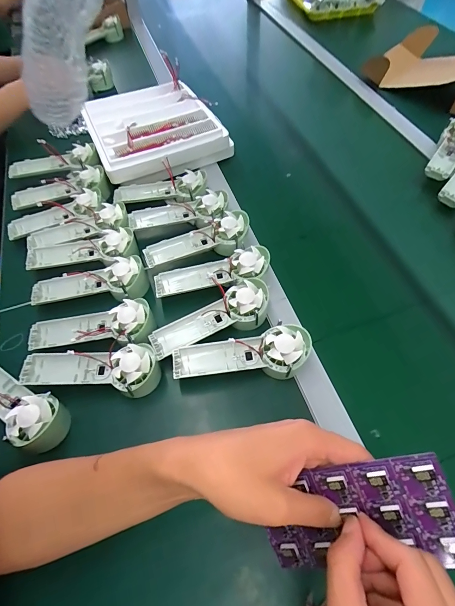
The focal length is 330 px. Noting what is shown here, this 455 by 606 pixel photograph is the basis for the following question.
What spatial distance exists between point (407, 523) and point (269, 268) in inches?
13.85

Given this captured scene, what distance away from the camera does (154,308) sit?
1.761ft

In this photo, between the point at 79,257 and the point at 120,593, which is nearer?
the point at 120,593

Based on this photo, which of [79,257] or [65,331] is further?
[79,257]

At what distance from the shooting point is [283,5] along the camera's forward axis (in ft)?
4.02

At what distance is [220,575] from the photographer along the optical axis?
1.135ft

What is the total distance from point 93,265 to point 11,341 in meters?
0.17

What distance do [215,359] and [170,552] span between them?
21.8 cm

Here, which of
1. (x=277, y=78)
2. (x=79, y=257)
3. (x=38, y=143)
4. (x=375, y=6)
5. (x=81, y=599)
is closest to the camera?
(x=81, y=599)

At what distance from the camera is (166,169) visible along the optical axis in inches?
25.82

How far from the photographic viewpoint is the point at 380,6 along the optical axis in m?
1.00

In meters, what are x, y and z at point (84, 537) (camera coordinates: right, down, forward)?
(-0.124, 0.204, 0.287)

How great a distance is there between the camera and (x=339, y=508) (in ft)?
0.81

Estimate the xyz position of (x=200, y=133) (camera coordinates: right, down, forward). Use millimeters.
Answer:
(-54, -342, 665)

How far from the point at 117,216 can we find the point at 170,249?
11.5cm

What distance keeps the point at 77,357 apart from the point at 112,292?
0.11 m

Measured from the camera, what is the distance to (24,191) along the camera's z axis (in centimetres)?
63.7

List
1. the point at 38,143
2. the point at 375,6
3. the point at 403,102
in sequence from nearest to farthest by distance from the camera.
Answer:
the point at 38,143, the point at 403,102, the point at 375,6

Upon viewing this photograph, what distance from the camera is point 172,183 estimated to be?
0.63 metres

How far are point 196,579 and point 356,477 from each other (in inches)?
9.06

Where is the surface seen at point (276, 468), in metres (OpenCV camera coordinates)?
(0.034, 0.114, 0.228)

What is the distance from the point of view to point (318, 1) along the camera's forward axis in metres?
1.00

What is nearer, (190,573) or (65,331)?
(190,573)
